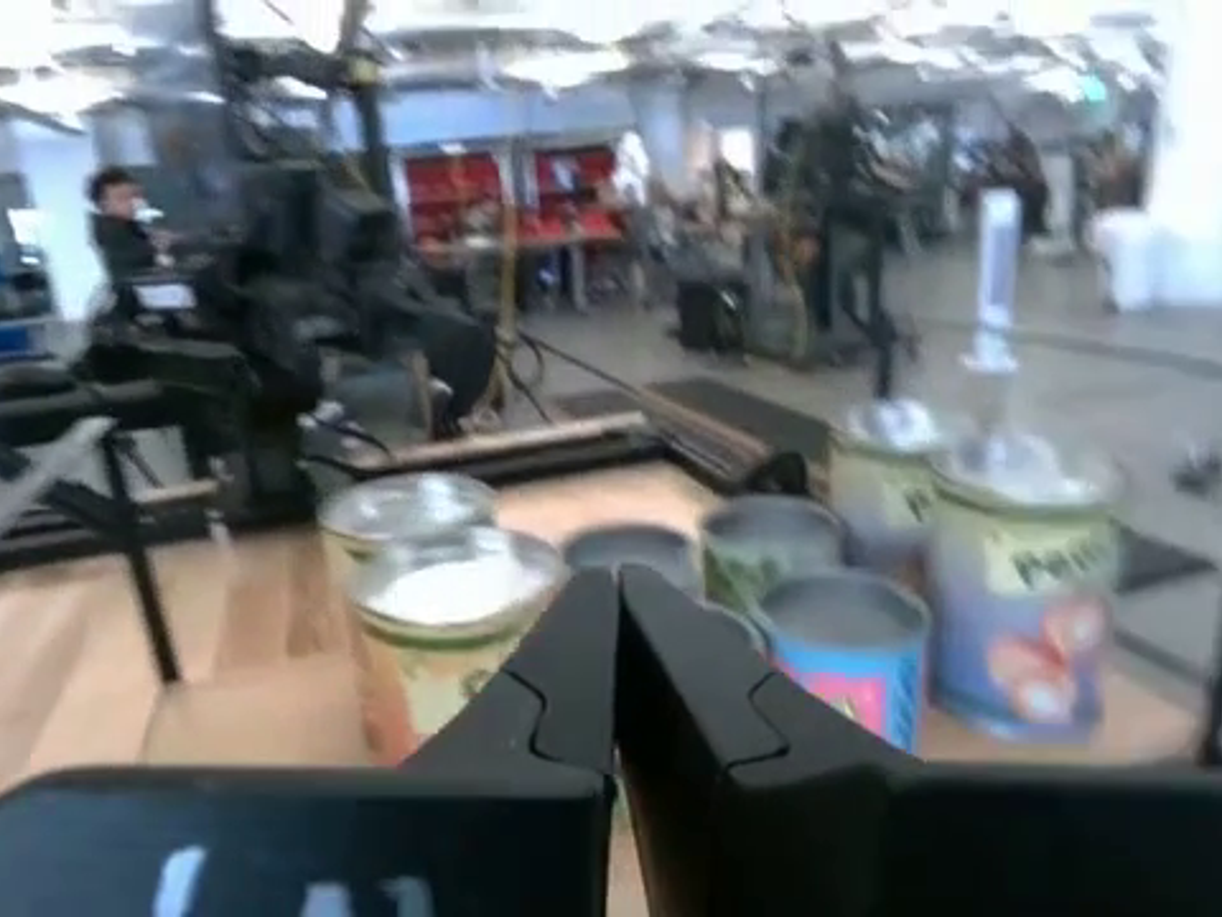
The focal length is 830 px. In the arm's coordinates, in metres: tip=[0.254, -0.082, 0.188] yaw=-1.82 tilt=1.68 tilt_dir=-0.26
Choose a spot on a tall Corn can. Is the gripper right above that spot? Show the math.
Tall Corn can: at (889, 431)
Where the gripper would land: below the image
Offset right in the image ≈ 0.150 m
Offset up in the image ≈ 0.266 m
Image right, in the arm's axes = (cos(yaw), sin(yaw)) = (cos(-1.82), sin(-1.82)) = (-0.247, -0.969)
Image up, in the arm's axes = (-sin(yaw), cos(yaw)) = (0.969, -0.247)
Move = offset right × image right + offset up × image up = 0.150 × (-0.247, -0.969) + 0.266 × (0.969, -0.247) = (0.221, -0.211) m
New position = tip + move = (0.254, -0.082) + (0.221, -0.211) = (0.475, -0.293) m
Length of the move = √(0.221² + (-0.211)²) = 0.306 m
Lined up (within 0.02 m)? 0.306 ≥ 0.02, so no
